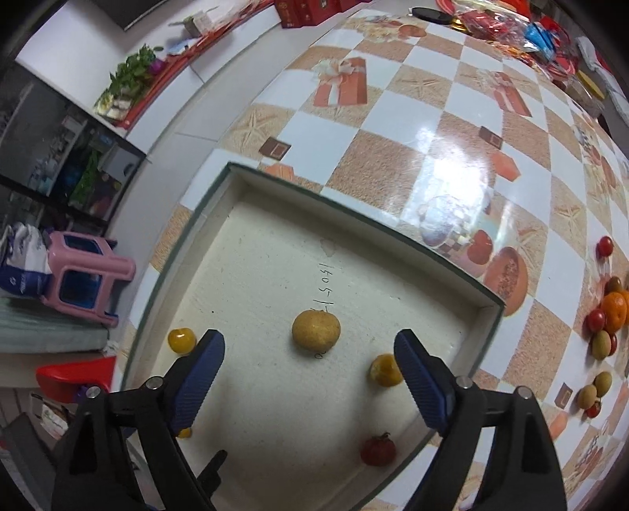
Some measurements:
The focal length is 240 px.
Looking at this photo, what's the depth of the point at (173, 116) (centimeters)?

102.1 cm

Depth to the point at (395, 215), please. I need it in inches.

6.3 in

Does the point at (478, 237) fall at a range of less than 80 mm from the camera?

no

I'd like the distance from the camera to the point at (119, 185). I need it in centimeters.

98.6 cm

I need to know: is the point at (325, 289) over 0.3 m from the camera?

no

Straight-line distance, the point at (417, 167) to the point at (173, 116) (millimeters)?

1446 mm

